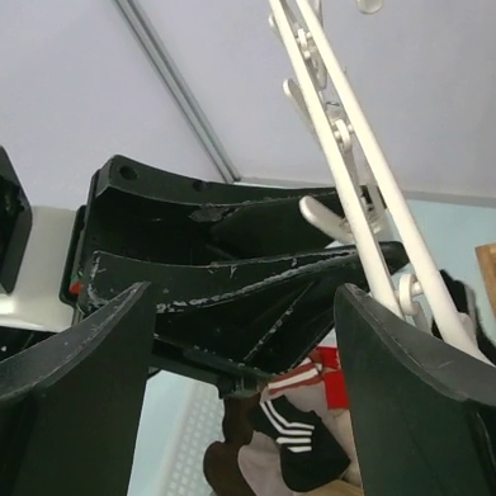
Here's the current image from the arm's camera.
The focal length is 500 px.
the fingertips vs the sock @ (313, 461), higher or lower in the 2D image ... Higher.
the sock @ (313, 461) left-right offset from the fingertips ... Right by 7 cm.
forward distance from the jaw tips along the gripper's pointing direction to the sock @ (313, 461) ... 6 cm.
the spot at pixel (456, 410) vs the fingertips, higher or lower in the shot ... Lower.
